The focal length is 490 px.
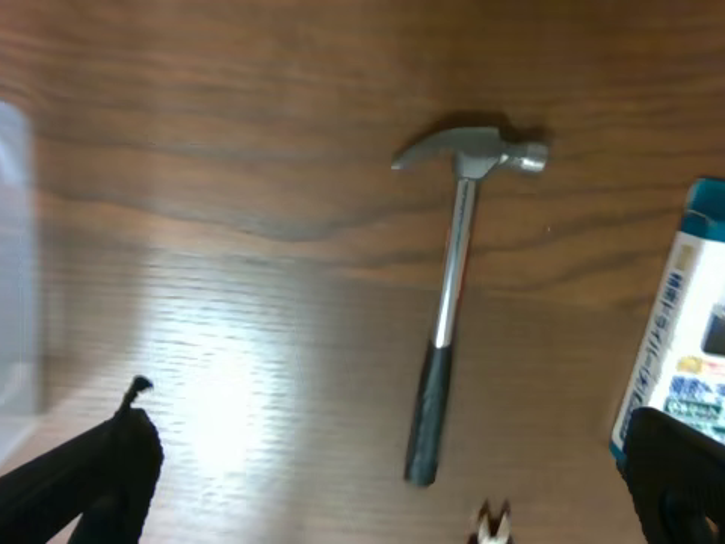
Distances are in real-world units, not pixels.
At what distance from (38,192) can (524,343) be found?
0.242m

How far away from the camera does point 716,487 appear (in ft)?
0.218

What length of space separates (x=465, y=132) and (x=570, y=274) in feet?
0.287

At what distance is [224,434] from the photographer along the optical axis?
0.263m

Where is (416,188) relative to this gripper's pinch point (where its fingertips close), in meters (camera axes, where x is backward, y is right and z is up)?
(-0.130, 0.020, 0.073)

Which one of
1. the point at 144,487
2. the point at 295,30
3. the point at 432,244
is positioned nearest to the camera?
the point at 144,487

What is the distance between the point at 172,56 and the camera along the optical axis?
213 millimetres

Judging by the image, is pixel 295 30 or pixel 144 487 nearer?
pixel 144 487

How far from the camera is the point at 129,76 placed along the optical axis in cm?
21.6

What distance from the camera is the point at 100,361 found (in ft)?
0.829

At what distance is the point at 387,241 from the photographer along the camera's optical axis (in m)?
0.232

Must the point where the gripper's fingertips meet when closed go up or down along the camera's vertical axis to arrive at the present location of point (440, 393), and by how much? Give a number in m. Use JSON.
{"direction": "down", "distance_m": 0.026}

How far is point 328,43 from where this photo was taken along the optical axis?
21.0cm

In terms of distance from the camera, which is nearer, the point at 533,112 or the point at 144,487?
the point at 144,487

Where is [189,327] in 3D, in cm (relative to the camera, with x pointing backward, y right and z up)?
(-24.6, -8.5, -2.7)

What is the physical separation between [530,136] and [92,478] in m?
0.205

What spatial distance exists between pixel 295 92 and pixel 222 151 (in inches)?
1.65

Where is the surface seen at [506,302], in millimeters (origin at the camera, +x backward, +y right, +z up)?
(-239, 71, -15)

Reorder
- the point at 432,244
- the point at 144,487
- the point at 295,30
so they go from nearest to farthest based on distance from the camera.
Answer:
1. the point at 144,487
2. the point at 295,30
3. the point at 432,244

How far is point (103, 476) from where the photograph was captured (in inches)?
3.23

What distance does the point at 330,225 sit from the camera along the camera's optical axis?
23.1cm

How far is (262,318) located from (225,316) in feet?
0.058

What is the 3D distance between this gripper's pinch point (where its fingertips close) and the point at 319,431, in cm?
17.5

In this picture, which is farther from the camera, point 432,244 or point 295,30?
point 432,244

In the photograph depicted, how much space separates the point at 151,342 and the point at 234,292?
0.051m

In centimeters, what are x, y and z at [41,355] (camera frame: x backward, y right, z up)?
(-25.3, -16.1, -4.2)

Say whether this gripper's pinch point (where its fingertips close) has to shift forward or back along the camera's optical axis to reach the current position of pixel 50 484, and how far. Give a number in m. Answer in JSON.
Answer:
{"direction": "back", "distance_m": 0.024}
